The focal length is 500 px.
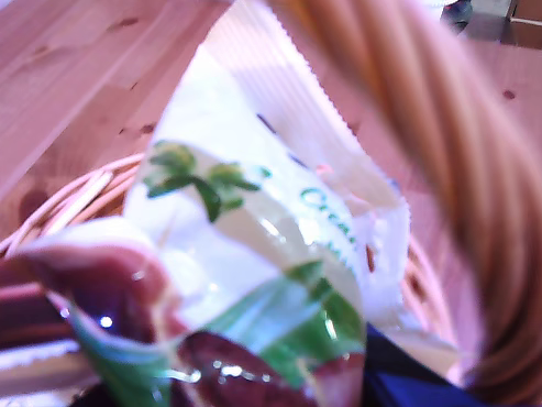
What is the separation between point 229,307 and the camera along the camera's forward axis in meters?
0.083

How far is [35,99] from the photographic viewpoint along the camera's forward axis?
0.442m

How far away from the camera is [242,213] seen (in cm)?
9.2

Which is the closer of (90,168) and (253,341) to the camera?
(253,341)

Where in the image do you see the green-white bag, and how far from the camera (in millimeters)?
(258, 298), 84 millimeters

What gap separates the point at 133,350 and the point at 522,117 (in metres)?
0.410

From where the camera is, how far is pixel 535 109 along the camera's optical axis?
41.4cm

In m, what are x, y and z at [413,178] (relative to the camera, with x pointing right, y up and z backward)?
(0.105, 0.018, -0.370)

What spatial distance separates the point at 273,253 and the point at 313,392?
24 mm

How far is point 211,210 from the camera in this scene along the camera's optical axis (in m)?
0.092

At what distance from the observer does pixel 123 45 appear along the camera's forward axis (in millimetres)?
491

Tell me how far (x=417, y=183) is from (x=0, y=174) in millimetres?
318

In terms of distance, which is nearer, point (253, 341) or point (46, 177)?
point (253, 341)

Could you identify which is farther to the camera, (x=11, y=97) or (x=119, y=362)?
(x=11, y=97)

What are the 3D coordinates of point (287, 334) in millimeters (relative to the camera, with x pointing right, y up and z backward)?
(3, -22, -82)

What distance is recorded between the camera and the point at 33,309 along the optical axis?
0.260ft

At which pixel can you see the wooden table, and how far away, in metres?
(39, 78), 0.461 metres

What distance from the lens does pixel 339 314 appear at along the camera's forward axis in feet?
0.279

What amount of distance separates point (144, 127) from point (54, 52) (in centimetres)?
15.6

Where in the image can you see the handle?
(422,123)
